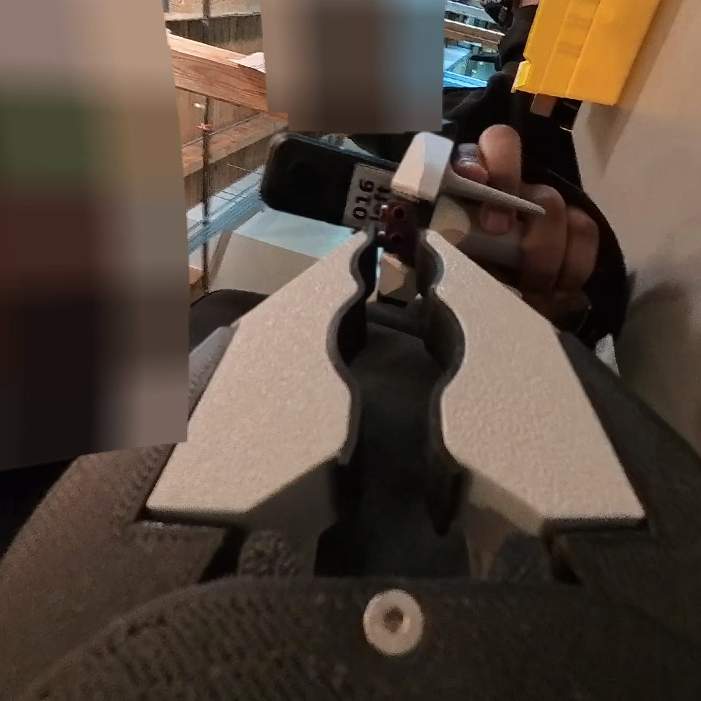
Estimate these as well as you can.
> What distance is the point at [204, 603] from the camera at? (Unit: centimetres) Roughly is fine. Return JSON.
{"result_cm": 6}
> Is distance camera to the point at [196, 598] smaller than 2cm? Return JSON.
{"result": false}
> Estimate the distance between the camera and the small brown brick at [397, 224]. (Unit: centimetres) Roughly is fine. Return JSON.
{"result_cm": 15}
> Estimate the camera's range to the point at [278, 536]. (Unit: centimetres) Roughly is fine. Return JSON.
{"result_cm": 7}
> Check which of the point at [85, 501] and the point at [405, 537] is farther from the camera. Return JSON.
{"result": "point at [405, 537]"}
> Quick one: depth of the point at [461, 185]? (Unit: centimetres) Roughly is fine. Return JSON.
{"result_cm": 18}
